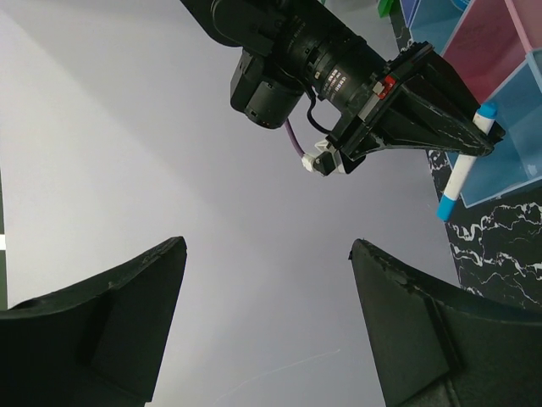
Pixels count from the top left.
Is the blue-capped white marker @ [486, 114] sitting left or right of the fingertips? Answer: right
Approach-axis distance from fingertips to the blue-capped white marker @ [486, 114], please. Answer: roughly 116 millimetres
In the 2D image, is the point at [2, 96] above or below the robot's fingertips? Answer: above
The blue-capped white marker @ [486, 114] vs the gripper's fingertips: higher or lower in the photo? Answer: higher
